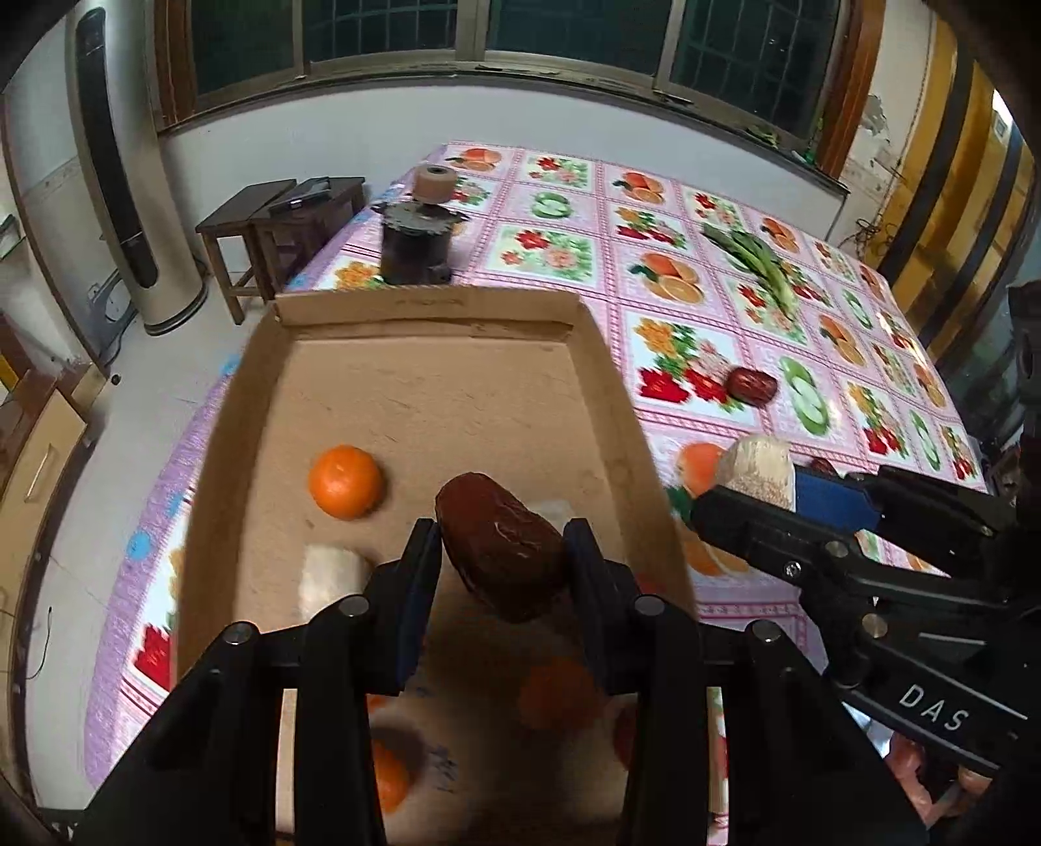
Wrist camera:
[request] For the large dark red date at (x=504, y=546), the stationary target, which direction must the stool at (x=280, y=228) be moved horizontally in the image?
[reply] Right
[request] Is the large dark red date at (x=504, y=546) too wide to go between the gripper's fingers at their full opening of 0.68 in? Reply YES or NO.
[reply] YES
[request] Identify the direction, left or right, in which the pale chunk at (x=332, y=573) must move to be horizontally centred in the picture.
[reply] Right
[request] What is the camera-frame offset (left/right, up/down, forward/back) of the large dark red date at (x=504, y=546) relative to the shallow cardboard tray at (x=416, y=312)? Give it in inches. A rough figure will do.
[reply] Right 2 in, down 4 in, back 6 in
[request] If a person carried the stool at (x=280, y=228) to the pale chunk at (x=332, y=573), would they be moving it farther from the camera or closer to the camera?
[reply] Closer
